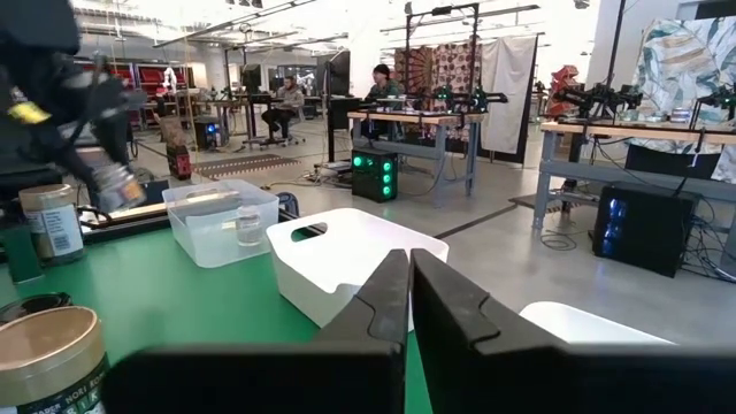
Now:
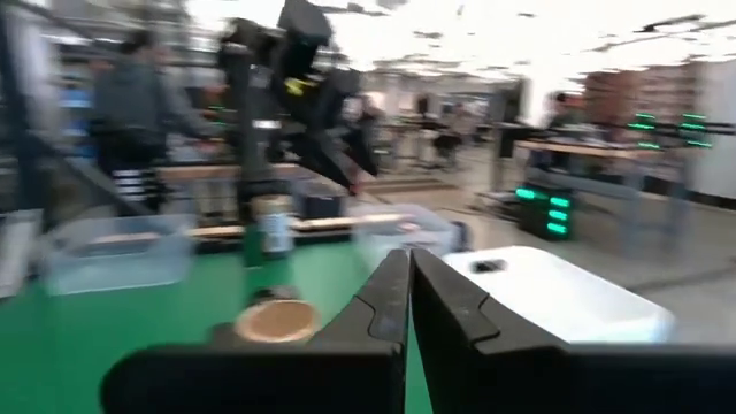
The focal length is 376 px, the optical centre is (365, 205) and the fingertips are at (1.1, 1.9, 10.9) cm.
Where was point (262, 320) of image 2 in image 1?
[4, 342]
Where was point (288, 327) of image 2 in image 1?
[50, 344]
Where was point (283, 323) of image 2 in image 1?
[38, 340]
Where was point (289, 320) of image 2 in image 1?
[50, 334]
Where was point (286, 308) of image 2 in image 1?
[44, 321]
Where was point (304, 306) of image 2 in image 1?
[78, 312]
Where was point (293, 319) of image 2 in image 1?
[62, 331]
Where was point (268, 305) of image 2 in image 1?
[16, 322]
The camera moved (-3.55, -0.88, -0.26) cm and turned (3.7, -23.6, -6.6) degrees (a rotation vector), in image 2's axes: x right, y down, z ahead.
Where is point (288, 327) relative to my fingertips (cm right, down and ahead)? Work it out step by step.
Match in image 1: (50, 344)
Lens distortion: small
Corrected for the turn = (50, 344) rotated by (-3.7, 23.6, 6.6) degrees = (240, 317)
Shift in x = 240 − 288 = -48 px
Pixels from centre = 240 − 365 = -125 px
Depth = (focal length × move right − pixels from centre × move ahead) ÷ shift = (376 × (-3.55) − (-125) × (-0.26)) ÷ (-48) = (-1334.8 − 32.5) ÷ (-48) = -1367.3 ÷ (-48) = 28.5 cm
Right of the camera ≈ -5.9 cm
Down from the camera ≈ 9.4 cm
From the fingertips = (right, down, depth) − fingertips = (-5.9, 9.4, 28.5) − (1.1, 1.9, 10.9) = (-7.0, 7.5, 17.6) cm
Would the fingertips close on that exact spot? no
